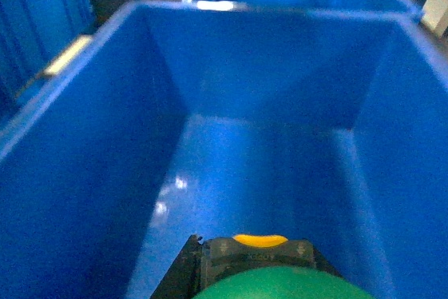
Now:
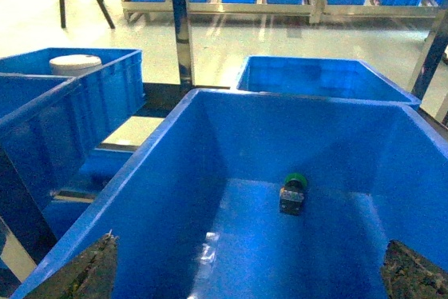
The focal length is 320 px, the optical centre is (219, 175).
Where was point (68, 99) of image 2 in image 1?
out of view
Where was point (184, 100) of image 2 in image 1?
[115, 16]
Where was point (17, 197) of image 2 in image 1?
out of view
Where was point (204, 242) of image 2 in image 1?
[156, 200]
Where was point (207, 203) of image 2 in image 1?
[161, 148]
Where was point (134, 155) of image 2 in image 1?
[28, 106]
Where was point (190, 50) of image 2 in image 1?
out of view
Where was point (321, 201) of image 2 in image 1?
[295, 140]
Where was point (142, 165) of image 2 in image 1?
[36, 121]
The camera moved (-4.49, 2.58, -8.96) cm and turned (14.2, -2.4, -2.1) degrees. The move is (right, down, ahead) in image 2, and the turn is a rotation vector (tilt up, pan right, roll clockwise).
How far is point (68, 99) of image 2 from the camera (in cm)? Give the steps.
Match in image 1: out of view, so can't triangulate
Depth by eye ~ 57.6 cm
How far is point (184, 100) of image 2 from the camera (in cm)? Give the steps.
Match in image 1: (115, 16)
Lens distortion: small
With the camera's turn undone = (115, 16) rotated by (-14.2, 2.4, 2.1) degrees = (142, 104)
Disparity in x = 142 - 184 = -42 px
Pixels from centre = 142 - 219 = -77 px
Depth = (focal length * move right - pixels from centre * move ahead) / disparity = (320 * (-4.49) - (-77) * (-8.96)) / (-42) = (-1436.8 - 689.92) / (-42) = -2126.72 / (-42) = 50.6 cm
